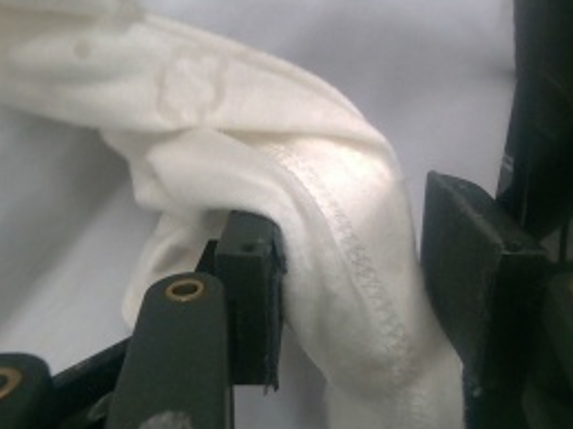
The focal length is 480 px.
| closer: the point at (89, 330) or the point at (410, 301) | the point at (410, 301) |
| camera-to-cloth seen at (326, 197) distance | 9.5 centimetres |
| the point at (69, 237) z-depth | 13.6 centimetres |
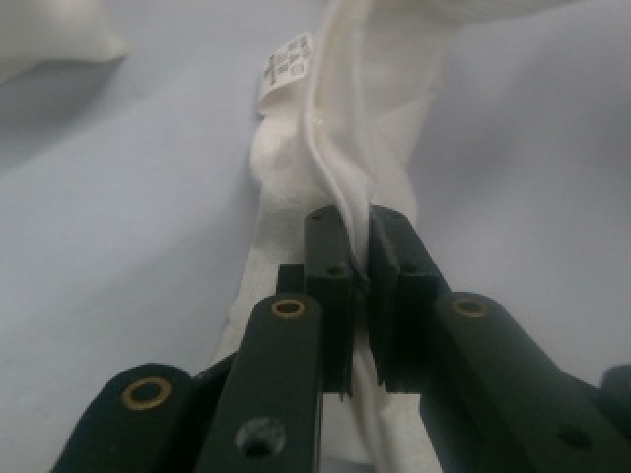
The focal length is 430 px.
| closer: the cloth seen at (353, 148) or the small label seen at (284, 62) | the cloth |
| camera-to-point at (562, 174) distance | 20.0 centimetres |
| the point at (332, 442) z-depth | 9.1 centimetres |
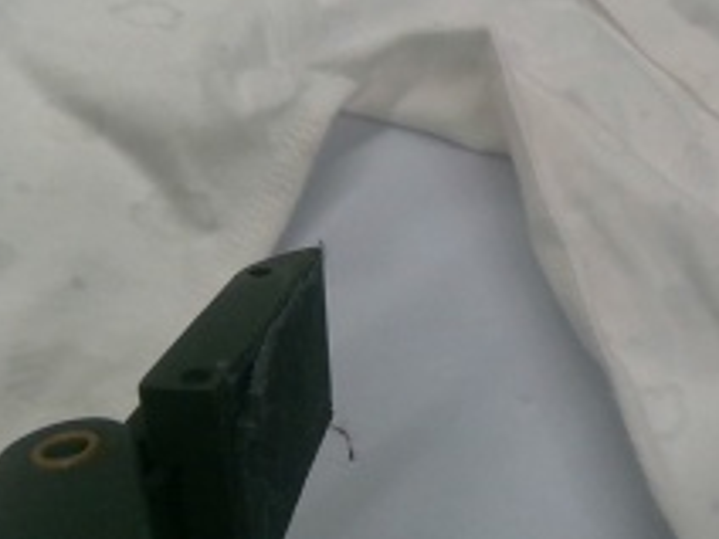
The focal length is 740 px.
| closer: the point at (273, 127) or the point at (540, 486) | the point at (540, 486) |
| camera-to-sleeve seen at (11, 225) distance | 17.5 centimetres |
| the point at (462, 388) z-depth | 16.2 centimetres |
